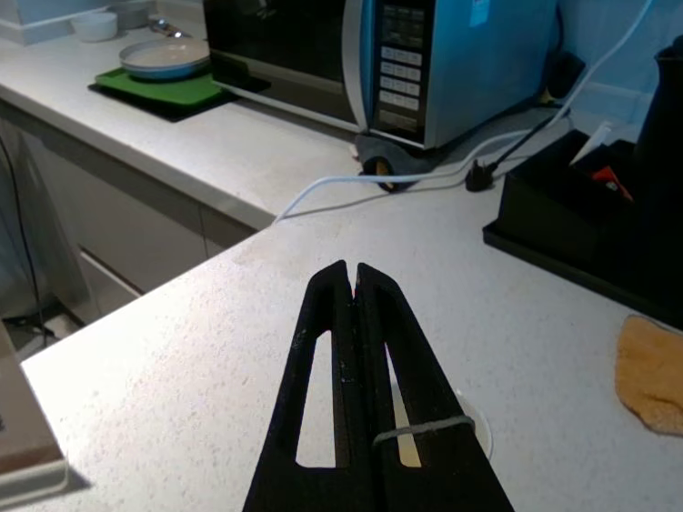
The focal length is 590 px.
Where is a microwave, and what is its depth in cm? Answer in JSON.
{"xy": [398, 58], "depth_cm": 79.2}
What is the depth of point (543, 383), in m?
0.532
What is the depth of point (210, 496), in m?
0.460
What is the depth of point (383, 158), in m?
0.821
